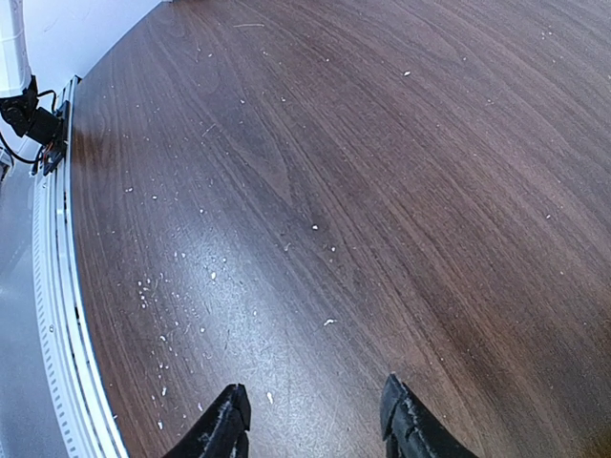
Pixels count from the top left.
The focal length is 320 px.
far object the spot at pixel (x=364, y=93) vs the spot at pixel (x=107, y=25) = spot at pixel (x=107, y=25)
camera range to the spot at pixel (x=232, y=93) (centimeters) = 31
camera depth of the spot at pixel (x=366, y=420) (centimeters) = 18
